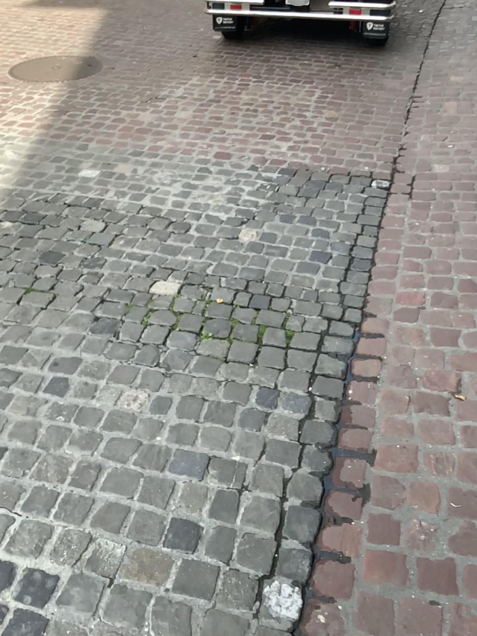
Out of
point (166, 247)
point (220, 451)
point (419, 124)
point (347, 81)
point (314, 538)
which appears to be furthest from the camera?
point (347, 81)

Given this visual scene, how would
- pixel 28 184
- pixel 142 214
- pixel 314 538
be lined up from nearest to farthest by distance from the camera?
1. pixel 314 538
2. pixel 142 214
3. pixel 28 184

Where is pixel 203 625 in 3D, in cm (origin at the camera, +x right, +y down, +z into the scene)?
(-8, 70, 149)

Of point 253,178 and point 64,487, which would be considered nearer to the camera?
point 64,487

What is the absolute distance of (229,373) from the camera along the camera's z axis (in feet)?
7.20

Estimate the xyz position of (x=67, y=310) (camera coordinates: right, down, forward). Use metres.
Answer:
(-0.65, -0.03, 2.45)

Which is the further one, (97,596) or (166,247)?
(166,247)

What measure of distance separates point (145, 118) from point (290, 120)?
0.96 m

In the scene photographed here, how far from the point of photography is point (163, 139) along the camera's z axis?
391 cm

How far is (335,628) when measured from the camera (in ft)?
4.91

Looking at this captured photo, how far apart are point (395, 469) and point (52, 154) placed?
2792 mm

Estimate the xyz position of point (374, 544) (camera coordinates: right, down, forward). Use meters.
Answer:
(0.34, 0.57, 1.66)

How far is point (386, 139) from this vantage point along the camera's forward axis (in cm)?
396

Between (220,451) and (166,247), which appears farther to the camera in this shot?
(166,247)

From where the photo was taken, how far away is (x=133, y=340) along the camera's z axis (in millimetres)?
2321

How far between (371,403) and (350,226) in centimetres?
120

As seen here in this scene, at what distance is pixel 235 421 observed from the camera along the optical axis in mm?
2018

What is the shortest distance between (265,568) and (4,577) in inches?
24.8

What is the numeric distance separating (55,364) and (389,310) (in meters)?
1.25

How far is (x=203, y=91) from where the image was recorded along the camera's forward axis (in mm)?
4632

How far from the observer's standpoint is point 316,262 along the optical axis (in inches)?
109

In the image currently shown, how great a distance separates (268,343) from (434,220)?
1229 millimetres

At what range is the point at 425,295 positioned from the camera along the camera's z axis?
2532mm
